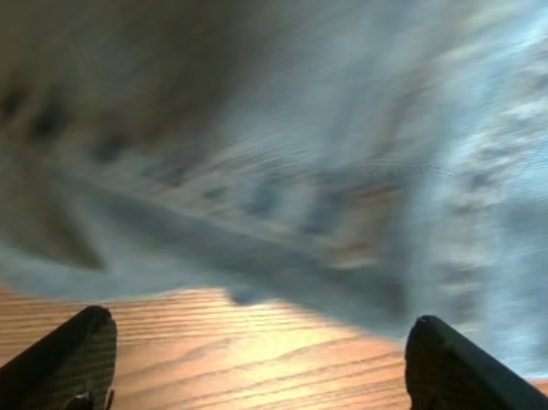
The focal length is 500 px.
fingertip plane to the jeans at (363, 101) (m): 0.077
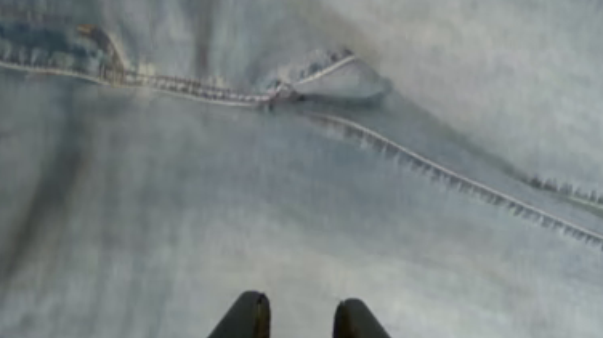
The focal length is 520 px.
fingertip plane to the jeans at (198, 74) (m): 0.229
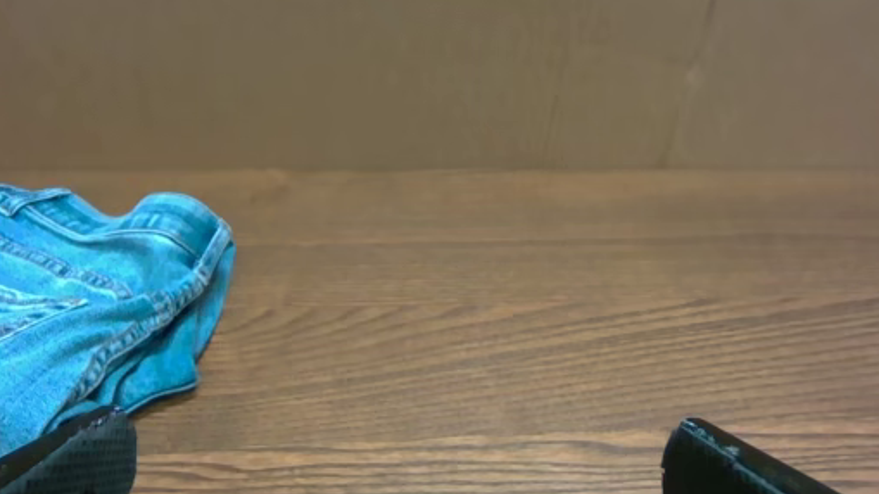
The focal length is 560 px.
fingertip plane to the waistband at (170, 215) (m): 0.264
